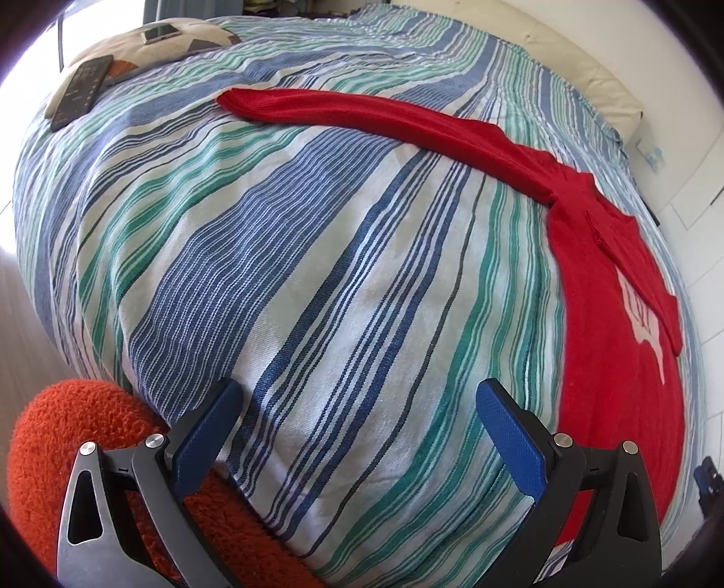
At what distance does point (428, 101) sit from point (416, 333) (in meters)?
0.307

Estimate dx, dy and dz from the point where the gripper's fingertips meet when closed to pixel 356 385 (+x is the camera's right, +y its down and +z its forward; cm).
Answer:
(0.0, -0.2, -2.5)

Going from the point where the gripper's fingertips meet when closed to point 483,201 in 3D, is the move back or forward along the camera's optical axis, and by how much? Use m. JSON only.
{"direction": "forward", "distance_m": 0.054}

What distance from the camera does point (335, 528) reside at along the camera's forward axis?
0.089m

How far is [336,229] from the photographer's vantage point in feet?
0.446

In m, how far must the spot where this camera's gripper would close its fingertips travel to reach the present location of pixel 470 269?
0.083

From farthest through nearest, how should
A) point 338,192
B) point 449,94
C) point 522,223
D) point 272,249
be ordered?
point 449,94 > point 522,223 > point 338,192 > point 272,249

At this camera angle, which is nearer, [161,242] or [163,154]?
[161,242]

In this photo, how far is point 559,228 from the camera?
0.205m

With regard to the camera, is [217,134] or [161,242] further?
[217,134]

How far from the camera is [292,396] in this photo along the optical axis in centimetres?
10.0

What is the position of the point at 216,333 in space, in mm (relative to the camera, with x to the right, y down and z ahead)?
(-56, 13, 100)

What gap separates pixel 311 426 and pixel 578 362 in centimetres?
15.9

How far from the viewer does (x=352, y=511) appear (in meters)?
0.093

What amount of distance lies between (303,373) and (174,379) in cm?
5.4

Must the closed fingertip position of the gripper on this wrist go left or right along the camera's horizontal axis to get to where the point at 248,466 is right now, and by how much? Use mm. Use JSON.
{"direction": "left", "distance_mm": 43}

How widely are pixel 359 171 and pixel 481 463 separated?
6.88 inches

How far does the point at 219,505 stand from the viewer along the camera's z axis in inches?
3.04

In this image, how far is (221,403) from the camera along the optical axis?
0.267ft

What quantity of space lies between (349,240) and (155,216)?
0.343 feet

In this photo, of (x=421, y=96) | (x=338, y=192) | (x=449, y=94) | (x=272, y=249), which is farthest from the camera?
(x=449, y=94)

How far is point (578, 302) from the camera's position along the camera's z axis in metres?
0.159

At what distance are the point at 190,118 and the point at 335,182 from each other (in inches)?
6.02

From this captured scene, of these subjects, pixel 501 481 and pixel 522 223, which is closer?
pixel 501 481

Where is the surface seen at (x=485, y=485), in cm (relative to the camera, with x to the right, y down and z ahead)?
(5.9, 8.5, 9.9)

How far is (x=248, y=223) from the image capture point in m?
0.125

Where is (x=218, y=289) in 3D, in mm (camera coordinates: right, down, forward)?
(-59, -5, 107)
